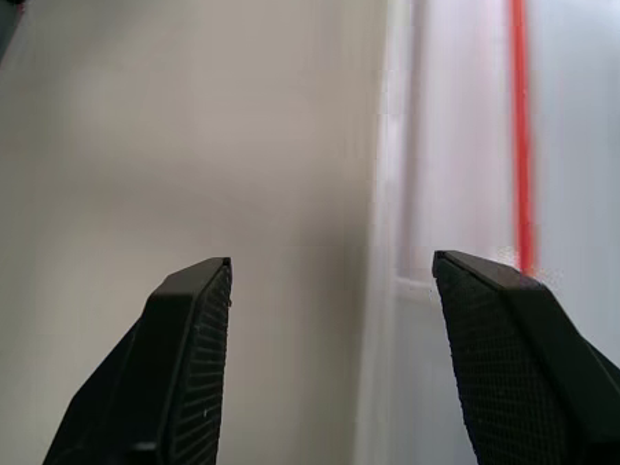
Input: Which sits closer to the camera, the spot at (58,435) or the spot at (17,47), in this frame?
Output: spot at (58,435)
Input: Estimate, in the real 3D scene, the distance from the spot at (435,186) to the spot at (58,435). Give it in cm. Digits only.
Output: 11.3
Input: Compute the depth of the spot at (318,171) in camera coordinates. Give it in cm. Digits only.
Output: 14.7
Input: At what distance from the camera does the spot at (279,128) appear, in cm? Digits only.
Output: 15.2
Input: The spot at (301,200) is how far from the camera, in cm? Digits only.
Output: 14.4
Input: Find the depth of the spot at (435,186). Give it in cm. Digits only.
Output: 14.8
Input: What's the camera's distance to the spot at (517,189), in cm? Digits only.
Output: 14.8
